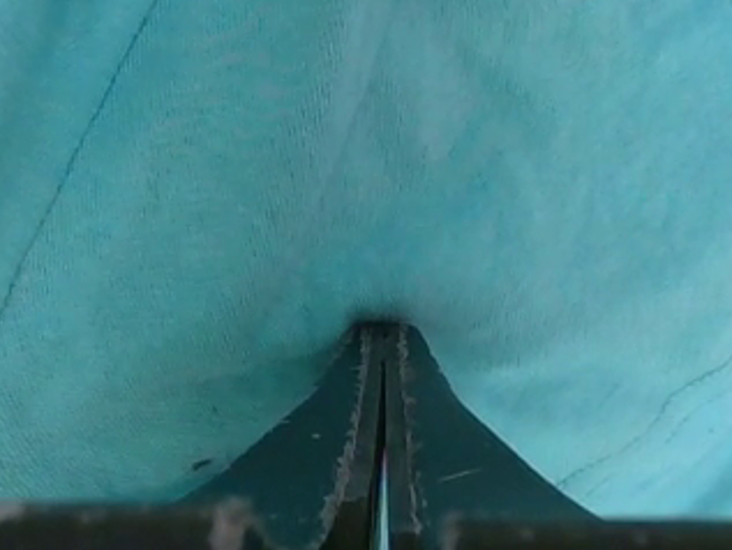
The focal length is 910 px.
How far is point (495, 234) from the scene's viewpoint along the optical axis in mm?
153

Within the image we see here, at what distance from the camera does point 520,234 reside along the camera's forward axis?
15.4cm

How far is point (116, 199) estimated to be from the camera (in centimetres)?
13.4

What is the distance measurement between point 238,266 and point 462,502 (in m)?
0.070

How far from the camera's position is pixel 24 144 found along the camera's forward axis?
0.128 meters

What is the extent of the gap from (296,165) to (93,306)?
1.52 inches

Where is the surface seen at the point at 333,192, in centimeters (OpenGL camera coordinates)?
(-0.5, 1.3, -14.3)

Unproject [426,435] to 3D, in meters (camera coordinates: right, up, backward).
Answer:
(0.007, -0.018, -0.100)

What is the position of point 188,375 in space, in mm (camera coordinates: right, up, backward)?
(-29, -17, -149)

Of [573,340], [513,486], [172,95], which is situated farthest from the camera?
[573,340]

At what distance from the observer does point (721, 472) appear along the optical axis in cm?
19.0

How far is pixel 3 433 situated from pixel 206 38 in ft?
0.233

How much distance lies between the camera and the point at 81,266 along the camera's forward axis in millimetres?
137

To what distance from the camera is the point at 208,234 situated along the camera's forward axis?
13.8cm

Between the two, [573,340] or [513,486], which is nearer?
[513,486]

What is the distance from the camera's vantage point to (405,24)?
0.137 metres

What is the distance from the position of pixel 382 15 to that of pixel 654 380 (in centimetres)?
8.8

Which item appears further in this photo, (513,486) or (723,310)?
(723,310)

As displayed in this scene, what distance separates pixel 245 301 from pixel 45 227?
0.106ft

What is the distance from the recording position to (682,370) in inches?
6.84

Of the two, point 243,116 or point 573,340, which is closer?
point 243,116

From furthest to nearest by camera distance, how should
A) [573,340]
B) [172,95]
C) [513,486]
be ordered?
[573,340], [172,95], [513,486]

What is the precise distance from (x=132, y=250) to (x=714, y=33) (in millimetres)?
101
